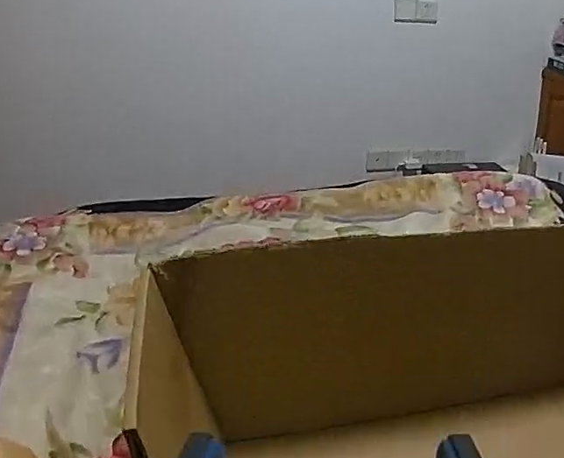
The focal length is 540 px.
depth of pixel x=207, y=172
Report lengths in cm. Somewhere near 203.4 cm.
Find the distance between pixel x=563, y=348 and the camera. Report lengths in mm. It's 309 mm away.
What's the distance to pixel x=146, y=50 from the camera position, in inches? About 70.5 in.
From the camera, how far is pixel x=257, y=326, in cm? I'd estimate 26.9 cm.
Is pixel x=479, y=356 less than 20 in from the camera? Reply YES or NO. YES
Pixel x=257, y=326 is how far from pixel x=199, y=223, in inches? Somewhere around 37.0 in.
